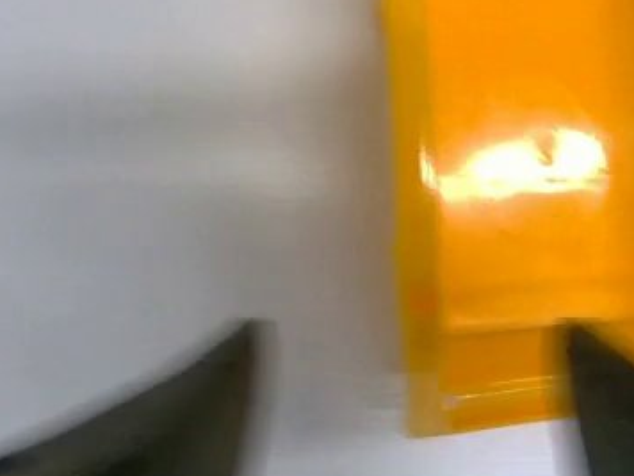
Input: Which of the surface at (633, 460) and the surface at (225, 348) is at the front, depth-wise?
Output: the surface at (633, 460)
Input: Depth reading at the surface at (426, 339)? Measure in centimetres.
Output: 19.0 centimetres
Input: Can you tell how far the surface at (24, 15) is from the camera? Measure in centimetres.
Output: 24.6 centimetres
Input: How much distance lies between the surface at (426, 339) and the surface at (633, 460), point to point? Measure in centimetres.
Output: 10.2 centimetres
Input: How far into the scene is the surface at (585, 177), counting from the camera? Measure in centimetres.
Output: 24.5 centimetres
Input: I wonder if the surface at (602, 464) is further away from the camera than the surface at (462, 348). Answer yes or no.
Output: no
